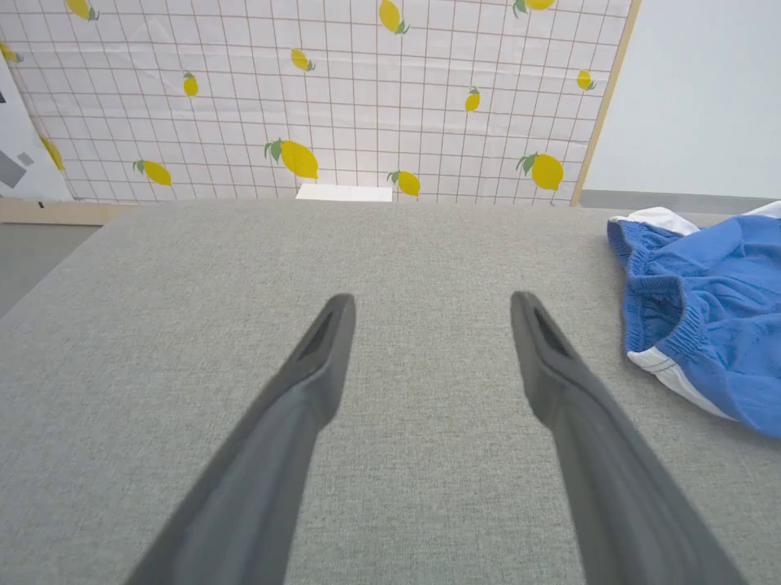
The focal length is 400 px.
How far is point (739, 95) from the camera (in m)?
1.046
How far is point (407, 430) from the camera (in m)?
0.234
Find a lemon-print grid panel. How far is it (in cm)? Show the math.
Pixel: (321, 97)
Edges: (24, 102), (600, 102)
Size in pixels = 600 - 24 = 576 px
Real size ~ 125.8 cm
Depth = focal length * real size / size in pixels = 400 * 125.8 / 576 = 87.4 cm
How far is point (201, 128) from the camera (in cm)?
88.0
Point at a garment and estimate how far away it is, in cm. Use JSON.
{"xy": [761, 326], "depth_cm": 28.0}
